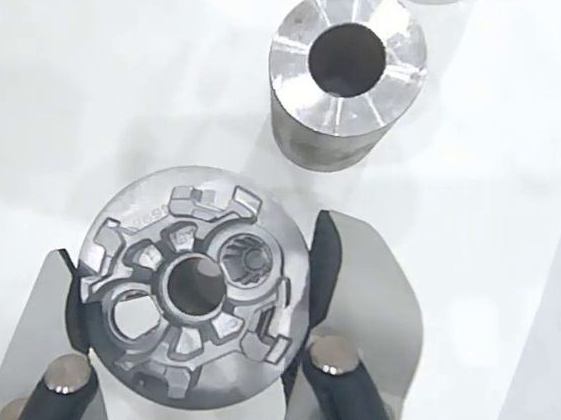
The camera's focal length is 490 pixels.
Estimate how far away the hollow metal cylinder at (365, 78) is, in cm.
11.8
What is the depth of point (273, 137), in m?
0.177
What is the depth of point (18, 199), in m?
0.191
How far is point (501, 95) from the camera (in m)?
0.165
